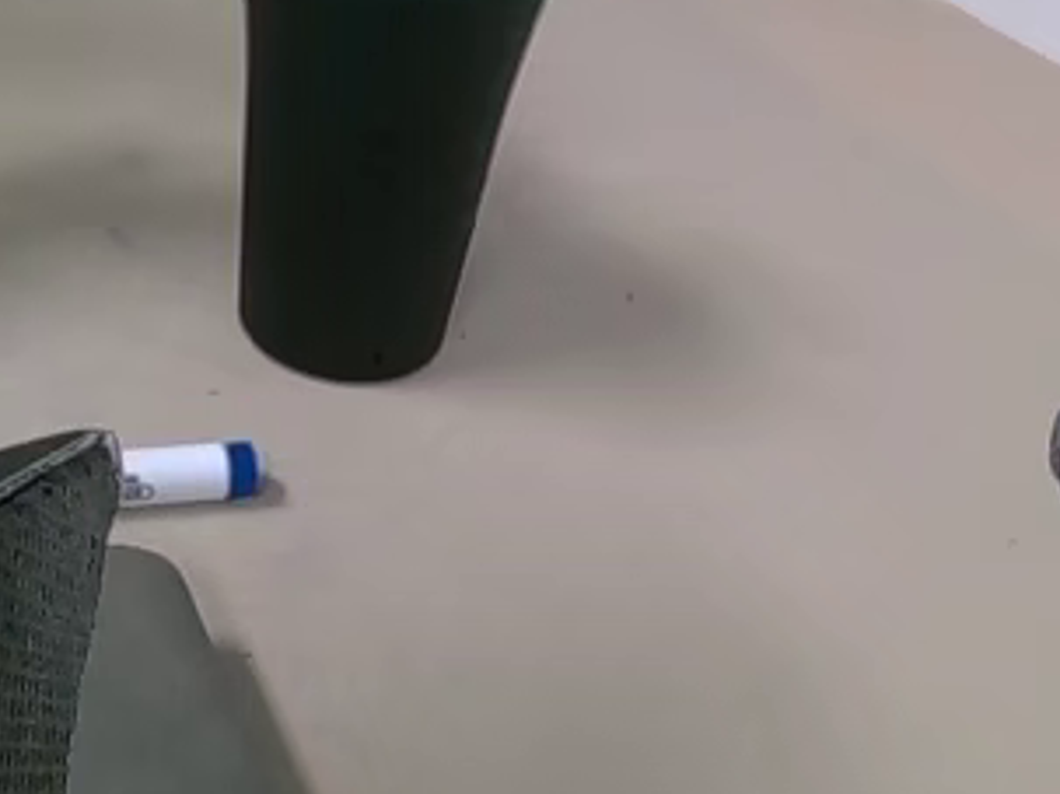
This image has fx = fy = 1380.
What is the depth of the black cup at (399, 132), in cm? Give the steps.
Physical span: about 5.9 cm
Edge pixels: (246, 132), (498, 132)
Span in pixels = 498 - 246 = 252 px
Distance from the camera = focal length * physical span / span in pixels = 1380 * 5.9 / 252 = 32.3 cm
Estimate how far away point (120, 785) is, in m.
0.236
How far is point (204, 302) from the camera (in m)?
0.377
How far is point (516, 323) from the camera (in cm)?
39.2
